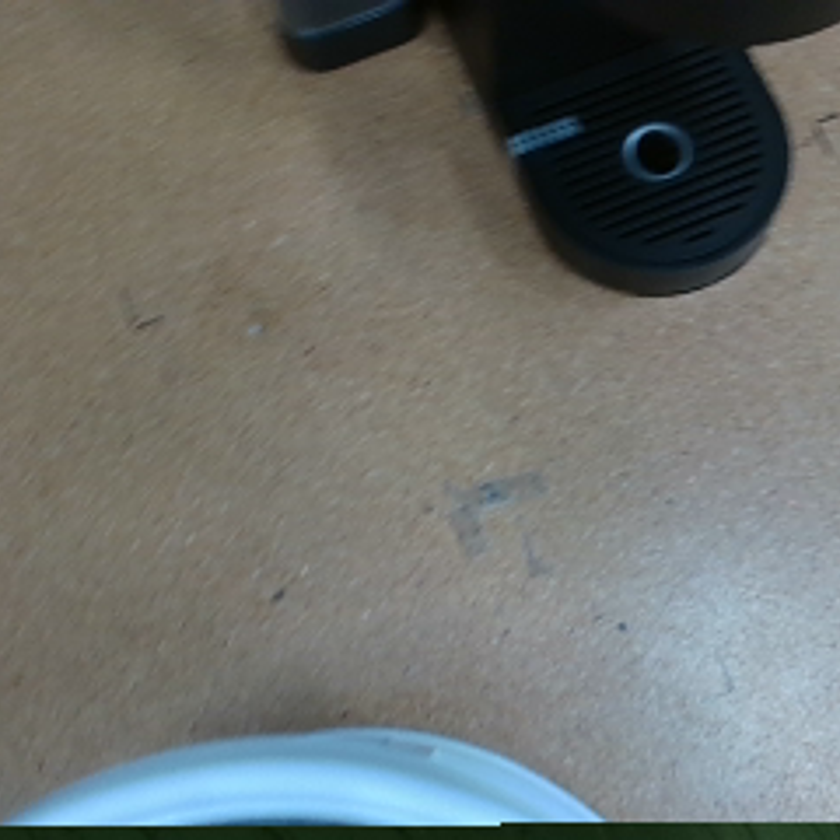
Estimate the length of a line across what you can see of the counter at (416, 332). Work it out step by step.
True size ≈ 33.1 cm
Edge pixels: (416, 40), (416, 726)
Size in the image = 726 - 40 = 686 px
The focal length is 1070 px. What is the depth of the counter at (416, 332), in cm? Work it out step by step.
Distance = focal length × true size / size in the image = 1070 × 33.1 / 686 = 51.6 cm
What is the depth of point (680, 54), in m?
0.498
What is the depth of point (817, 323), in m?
0.490
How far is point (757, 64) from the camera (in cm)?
49.6
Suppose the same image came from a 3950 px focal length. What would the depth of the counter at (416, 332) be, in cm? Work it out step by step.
Distance = focal length × true size / size in the image = 3950 × 33.1 / 686 = 190.6 cm
